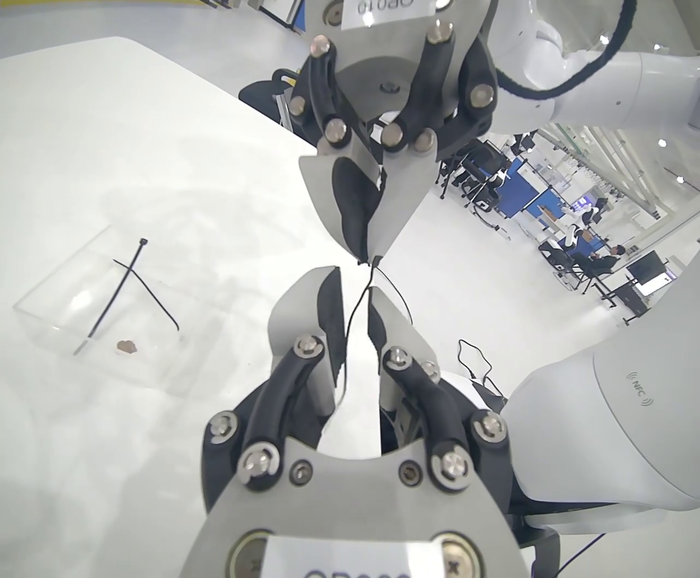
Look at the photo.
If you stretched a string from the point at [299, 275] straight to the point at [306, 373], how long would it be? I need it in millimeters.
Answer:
roughly 276 mm
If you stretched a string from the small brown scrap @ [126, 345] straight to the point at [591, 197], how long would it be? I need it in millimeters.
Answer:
roughly 5706 mm
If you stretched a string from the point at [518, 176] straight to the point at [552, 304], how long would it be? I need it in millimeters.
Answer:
roughly 2047 mm
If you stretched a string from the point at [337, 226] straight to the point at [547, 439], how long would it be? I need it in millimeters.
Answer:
roughly 461 mm
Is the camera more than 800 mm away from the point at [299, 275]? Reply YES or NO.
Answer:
NO
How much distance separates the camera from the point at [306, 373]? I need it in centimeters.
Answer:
Depth: 7.8 cm.
